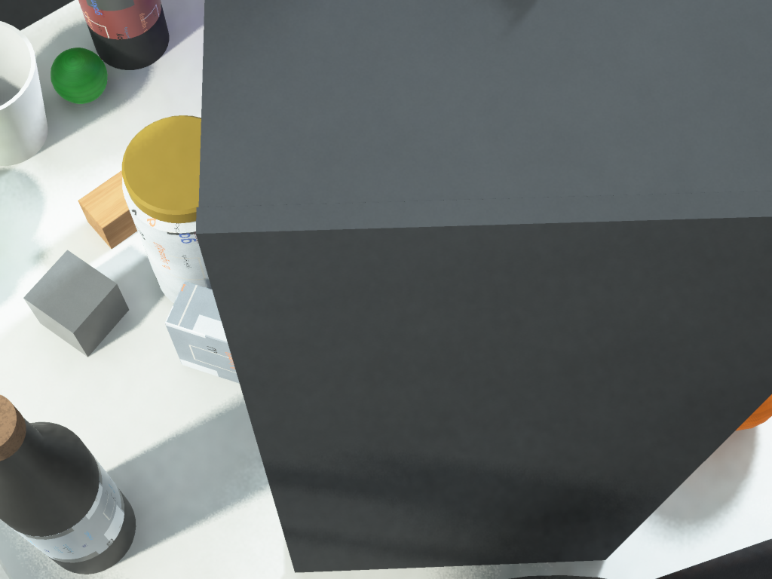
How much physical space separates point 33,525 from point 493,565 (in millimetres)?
299

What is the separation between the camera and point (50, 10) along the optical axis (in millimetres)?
1222

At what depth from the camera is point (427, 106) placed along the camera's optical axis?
31.8 centimetres

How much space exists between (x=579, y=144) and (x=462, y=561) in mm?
469

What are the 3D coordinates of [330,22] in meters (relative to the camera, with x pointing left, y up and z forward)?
(0.016, 0.078, 0.329)

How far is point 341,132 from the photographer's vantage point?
0.314 m

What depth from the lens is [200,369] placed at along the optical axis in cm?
79.4

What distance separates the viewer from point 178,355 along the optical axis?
0.782 metres

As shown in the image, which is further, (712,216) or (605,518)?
(605,518)

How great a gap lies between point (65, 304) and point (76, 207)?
0.360 feet

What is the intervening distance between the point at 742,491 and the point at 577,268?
1.639 feet

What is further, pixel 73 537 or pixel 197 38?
pixel 197 38

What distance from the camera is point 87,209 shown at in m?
0.811

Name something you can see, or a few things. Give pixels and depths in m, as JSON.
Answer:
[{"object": "ball", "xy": [78, 75], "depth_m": 0.853}]

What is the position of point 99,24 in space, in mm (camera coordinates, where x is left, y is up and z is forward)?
(216, 200, 853)

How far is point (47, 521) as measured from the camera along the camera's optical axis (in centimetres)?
61.1

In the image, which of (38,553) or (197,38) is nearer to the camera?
(38,553)

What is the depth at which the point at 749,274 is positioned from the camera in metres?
0.339
